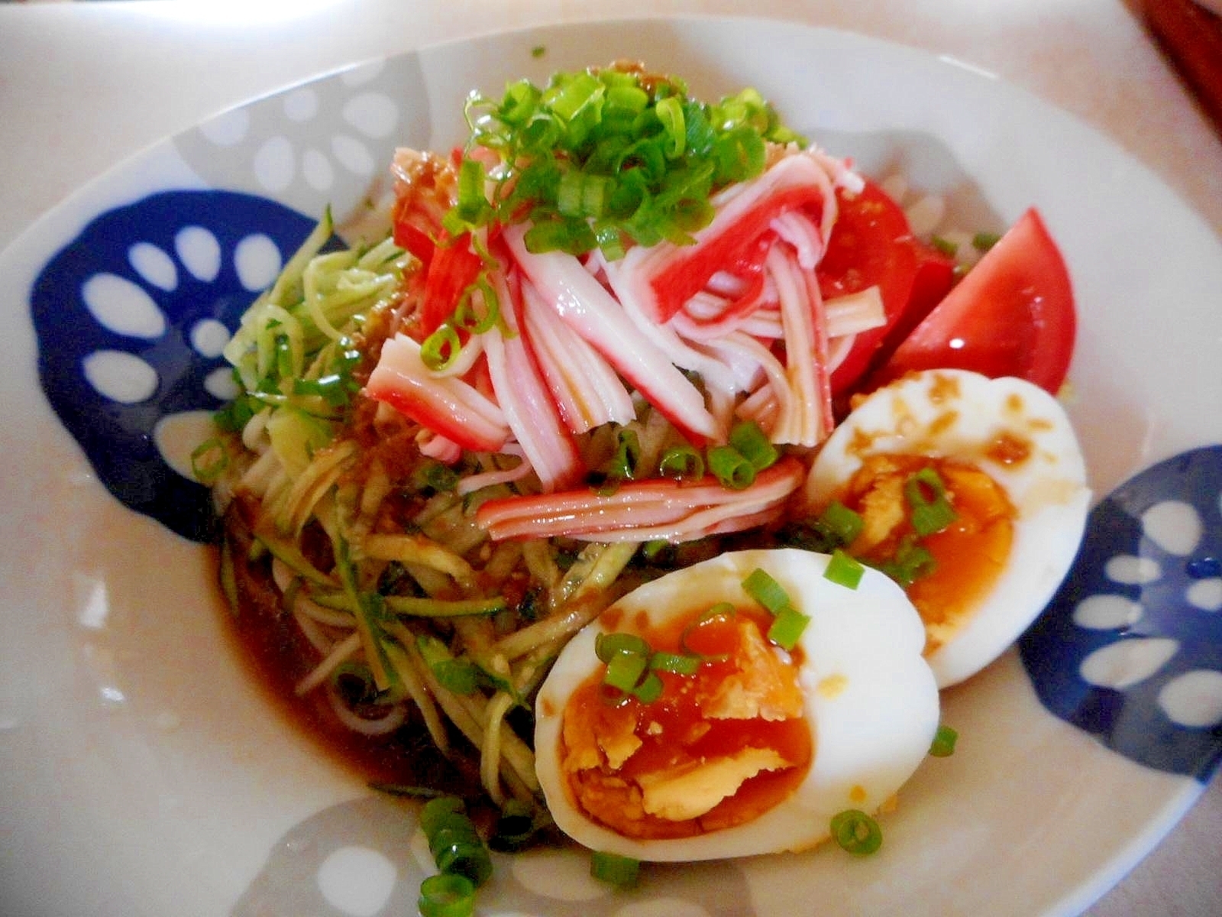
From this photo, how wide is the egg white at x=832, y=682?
39 millimetres wide.

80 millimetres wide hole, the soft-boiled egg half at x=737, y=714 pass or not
yes

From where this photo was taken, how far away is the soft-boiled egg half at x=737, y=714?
Close to 124 millimetres.

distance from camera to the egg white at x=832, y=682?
The depth is 126 millimetres.

